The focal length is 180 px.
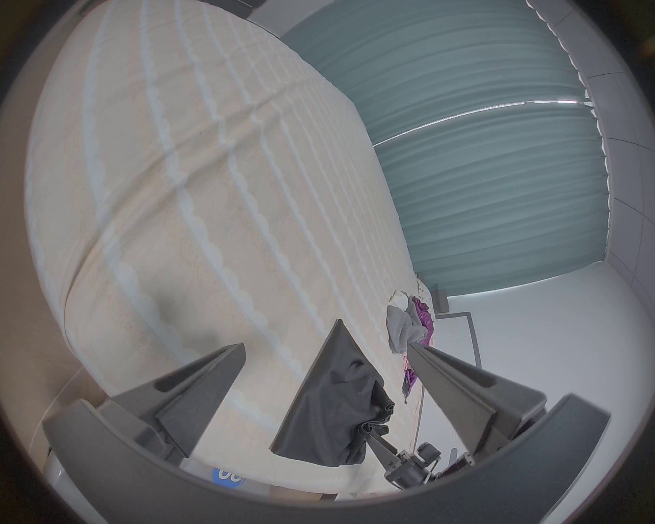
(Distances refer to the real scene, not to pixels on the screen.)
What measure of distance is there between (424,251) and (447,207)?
47.6 centimetres

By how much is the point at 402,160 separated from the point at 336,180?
124.9cm

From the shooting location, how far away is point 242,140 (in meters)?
0.195

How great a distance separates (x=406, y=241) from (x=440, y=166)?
0.745 m

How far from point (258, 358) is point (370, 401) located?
0.325 m

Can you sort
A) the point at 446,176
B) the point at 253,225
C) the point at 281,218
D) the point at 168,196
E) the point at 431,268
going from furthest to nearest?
the point at 431,268 > the point at 446,176 > the point at 281,218 > the point at 253,225 > the point at 168,196

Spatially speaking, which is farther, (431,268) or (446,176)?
(431,268)

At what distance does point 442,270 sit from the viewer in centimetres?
162.4

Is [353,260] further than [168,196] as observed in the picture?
Yes

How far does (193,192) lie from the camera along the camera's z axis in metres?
0.141

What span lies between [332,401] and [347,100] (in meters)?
1.422

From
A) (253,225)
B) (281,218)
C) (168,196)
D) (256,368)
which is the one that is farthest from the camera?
(281,218)

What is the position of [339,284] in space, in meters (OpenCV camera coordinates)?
(0.025, 0.042, 0.341)

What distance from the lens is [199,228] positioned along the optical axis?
0.474 feet

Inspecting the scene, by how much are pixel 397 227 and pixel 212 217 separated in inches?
45.82

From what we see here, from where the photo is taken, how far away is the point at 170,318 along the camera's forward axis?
110 millimetres

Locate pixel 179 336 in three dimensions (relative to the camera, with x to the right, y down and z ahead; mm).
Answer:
(-121, 60, 113)

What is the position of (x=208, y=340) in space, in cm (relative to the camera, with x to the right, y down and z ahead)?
(-10.6, 7.0, 13.2)

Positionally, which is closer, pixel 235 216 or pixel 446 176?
pixel 235 216

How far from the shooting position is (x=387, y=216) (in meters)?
0.885

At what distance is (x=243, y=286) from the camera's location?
6.91 inches

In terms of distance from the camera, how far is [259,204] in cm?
21.4

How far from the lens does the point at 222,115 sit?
16.5 cm
